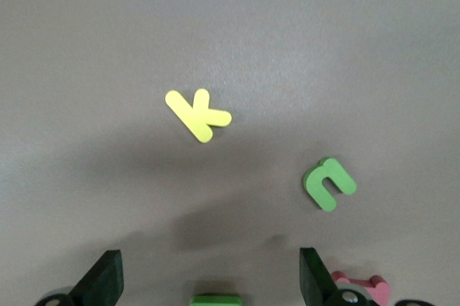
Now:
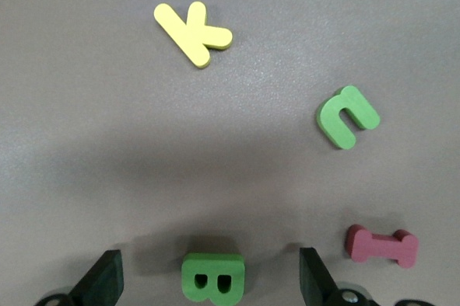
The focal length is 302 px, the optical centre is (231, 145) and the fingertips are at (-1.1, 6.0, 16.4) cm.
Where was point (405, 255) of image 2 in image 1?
[379, 298]
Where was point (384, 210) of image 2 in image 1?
[362, 260]
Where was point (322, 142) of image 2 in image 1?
[308, 203]
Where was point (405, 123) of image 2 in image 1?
[378, 190]
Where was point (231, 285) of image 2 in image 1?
out of view
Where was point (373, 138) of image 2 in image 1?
[351, 201]
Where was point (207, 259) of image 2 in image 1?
[210, 302]
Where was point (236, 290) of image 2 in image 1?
out of view
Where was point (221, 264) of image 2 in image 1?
out of view
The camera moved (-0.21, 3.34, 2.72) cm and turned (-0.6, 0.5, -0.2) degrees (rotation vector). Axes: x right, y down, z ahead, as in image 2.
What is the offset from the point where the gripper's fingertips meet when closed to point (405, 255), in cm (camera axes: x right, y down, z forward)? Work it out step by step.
In image 1: (379, 298)
Lens distortion: small
Without the rotation = (379, 298) rotated by (0.6, -0.5, 0.2) degrees = (374, 294)
Shift in y = 294 − 255 = 39 px
Pixels from centre = 294 − 145 = 149 px
Depth = (focal length × move down − pixels from centre × move ahead) ÷ shift = (302 × 3.34 − 149 × 2.72) ÷ 39 = (1008.68 − 405.28) ÷ 39 = 603.4 ÷ 39 = 15.5 cm
Right of the camera ≈ 9.1 cm
Down from the camera ≈ 5.7 cm
From the fingertips = (right, down, depth) − fingertips = (9.1, 5.7, 15.5) − (-1.1, 6.0, 16.4) = (10.2, -0.3, -0.9) cm
Would closing now pinch that exact spot? no
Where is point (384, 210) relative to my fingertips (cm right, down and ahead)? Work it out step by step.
In image 1: (362, 260)
Lens distortion: small
Without the rotation = (362, 260) rotated by (0.6, -0.5, 0.2) degrees = (358, 256)
Shift in y = 256 − 210 = 46 px
Pixels from centre = 256 − 145 = 111 px
Depth = (focal length × move down − pixels from centre × move ahead) ÷ shift = (302 × 3.34 − 111 × 2.72) ÷ 46 = (1008.68 − 301.92) ÷ 46 = 706.76 ÷ 46 = 15.4 cm
Right of the camera = (x − centre x) × depth ÷ focal length = (384 − 231) × 15.4 ÷ 302 = 7.8 cm
Down from the camera = (y − centre y) × depth ÷ focal length = (210 − 145) × 15.4 ÷ 302 = 3.3 cm
From the fingertips = (right, down, depth) − fingertips = (7.8, 3.3, 15.4) − (-1.1, 6.0, 16.4) = (8.9, -2.7, -1.0) cm
Would closing now pinch that exact spot? no
